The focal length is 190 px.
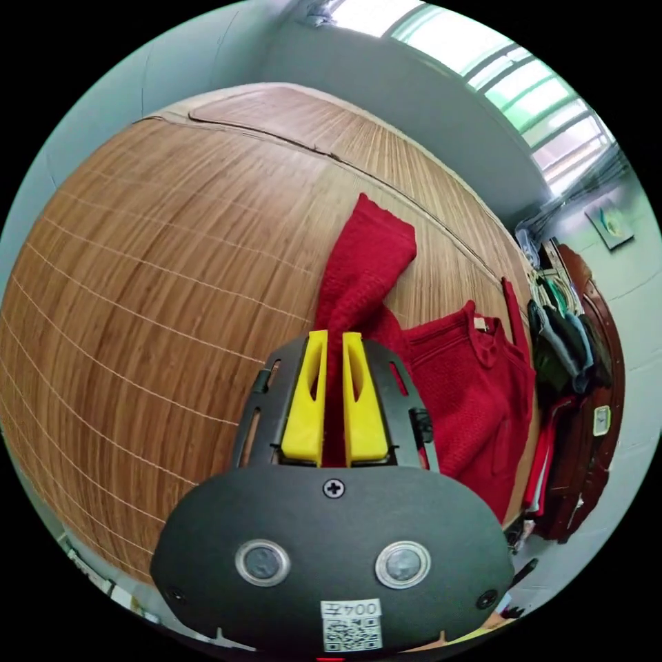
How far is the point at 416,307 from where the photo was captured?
0.282m

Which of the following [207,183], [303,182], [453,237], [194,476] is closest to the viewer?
[194,476]

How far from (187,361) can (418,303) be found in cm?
30.8

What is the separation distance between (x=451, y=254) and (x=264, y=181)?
40.8cm

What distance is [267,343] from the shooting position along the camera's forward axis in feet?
0.566

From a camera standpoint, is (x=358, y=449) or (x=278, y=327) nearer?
(x=358, y=449)

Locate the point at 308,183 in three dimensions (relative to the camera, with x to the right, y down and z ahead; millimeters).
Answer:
(-44, -251, 255)

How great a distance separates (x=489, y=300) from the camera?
419 mm

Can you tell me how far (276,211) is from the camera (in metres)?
0.214

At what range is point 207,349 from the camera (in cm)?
15.0

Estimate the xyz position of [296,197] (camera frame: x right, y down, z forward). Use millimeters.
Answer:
(-56, -201, 234)

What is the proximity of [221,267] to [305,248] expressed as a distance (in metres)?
0.099

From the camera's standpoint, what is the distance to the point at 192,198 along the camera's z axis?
173 mm

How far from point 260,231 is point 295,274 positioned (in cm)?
7.1

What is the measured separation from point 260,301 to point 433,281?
29.5 cm

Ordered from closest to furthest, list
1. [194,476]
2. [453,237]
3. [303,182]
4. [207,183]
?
1. [194,476]
2. [207,183]
3. [303,182]
4. [453,237]

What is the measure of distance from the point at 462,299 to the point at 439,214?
26.1 centimetres

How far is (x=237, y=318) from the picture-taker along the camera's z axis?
167mm

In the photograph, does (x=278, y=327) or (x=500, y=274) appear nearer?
(x=278, y=327)

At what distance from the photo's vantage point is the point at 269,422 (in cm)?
6.9

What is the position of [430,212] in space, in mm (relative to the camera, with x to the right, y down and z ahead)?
(242, -319, 398)

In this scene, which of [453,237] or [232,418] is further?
[453,237]

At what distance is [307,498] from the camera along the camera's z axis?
0.043 m
